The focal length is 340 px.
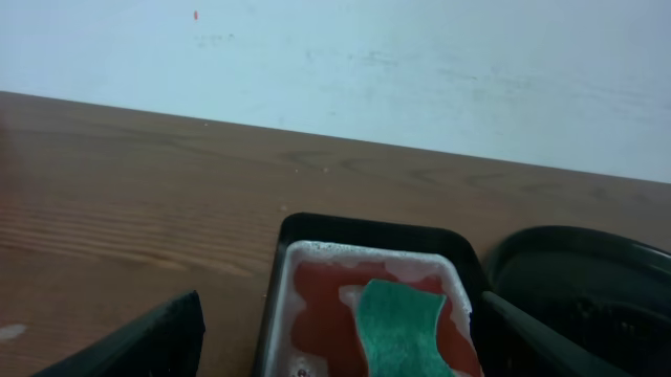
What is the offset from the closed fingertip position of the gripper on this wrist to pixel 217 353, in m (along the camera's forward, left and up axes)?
(0.151, 0.087, -0.086)

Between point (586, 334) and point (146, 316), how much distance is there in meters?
0.372

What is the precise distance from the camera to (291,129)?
601mm

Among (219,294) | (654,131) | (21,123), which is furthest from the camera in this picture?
(654,131)

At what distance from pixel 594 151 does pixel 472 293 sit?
52.2cm

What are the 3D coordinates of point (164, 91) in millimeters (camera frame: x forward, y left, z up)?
(564, 291, 163)

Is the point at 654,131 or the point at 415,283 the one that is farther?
the point at 654,131

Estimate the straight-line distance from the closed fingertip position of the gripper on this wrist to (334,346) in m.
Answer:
0.181

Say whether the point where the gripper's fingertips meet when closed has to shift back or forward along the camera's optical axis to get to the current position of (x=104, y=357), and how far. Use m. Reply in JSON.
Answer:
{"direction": "back", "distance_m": 0.037}

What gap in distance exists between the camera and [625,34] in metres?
0.534

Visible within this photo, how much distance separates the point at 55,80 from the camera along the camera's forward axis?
55.4 centimetres

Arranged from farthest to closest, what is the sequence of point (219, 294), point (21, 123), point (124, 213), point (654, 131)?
point (654, 131) > point (21, 123) > point (124, 213) > point (219, 294)

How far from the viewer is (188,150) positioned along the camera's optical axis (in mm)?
492

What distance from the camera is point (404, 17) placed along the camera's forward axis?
50.9cm

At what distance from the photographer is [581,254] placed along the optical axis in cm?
41.3

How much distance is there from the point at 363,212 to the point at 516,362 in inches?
13.93

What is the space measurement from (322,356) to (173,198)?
25.6 cm

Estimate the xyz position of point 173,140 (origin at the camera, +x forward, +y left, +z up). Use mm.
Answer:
(507, 247, 72)

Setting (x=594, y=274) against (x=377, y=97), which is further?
(x=377, y=97)

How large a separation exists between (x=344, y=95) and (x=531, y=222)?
1.125ft

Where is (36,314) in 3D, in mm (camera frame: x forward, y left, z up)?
(249, 224, -93)

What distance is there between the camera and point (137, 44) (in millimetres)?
523

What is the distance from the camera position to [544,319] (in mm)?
316

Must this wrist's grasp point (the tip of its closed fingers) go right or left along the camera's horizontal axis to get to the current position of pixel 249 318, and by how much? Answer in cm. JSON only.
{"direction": "left", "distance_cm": 7.1}

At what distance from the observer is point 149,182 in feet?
1.348

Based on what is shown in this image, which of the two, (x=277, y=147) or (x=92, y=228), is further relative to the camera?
(x=277, y=147)

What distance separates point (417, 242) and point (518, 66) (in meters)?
0.391
